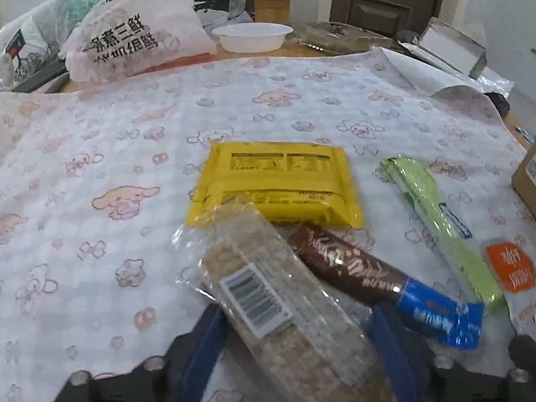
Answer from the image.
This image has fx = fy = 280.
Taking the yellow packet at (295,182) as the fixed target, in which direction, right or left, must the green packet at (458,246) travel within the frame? Left
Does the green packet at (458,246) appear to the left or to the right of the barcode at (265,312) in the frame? Right
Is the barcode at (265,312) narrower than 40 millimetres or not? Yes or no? Yes
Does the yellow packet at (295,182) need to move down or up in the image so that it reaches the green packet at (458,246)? Down
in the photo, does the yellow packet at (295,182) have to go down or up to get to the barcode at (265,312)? Down
